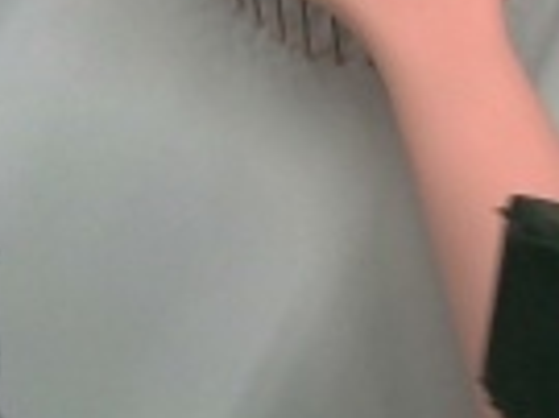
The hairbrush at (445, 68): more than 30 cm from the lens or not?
No

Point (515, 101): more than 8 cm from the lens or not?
Yes

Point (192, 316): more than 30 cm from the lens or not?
No

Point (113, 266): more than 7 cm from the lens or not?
Yes

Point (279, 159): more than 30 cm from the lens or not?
No

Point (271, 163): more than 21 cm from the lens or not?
No

